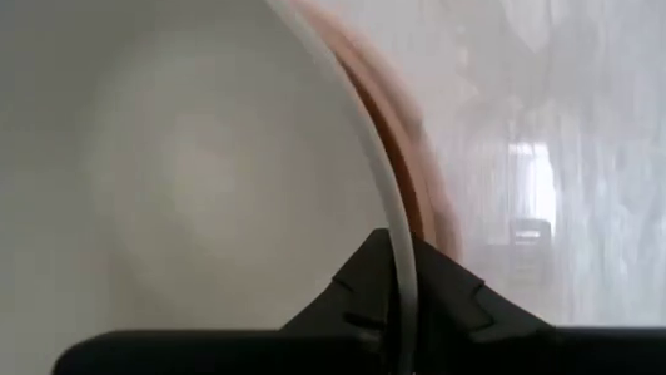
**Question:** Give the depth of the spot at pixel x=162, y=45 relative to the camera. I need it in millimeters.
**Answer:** 139 millimeters

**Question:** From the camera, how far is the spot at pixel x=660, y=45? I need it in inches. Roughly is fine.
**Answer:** 8 inches

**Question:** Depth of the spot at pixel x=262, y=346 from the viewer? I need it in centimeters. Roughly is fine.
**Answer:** 4 centimeters

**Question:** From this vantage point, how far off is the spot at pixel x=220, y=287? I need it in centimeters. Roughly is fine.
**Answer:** 15 centimeters

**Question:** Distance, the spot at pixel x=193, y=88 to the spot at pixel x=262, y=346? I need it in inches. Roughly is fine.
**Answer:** 5 inches

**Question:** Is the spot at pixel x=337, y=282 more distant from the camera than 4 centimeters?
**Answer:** Yep

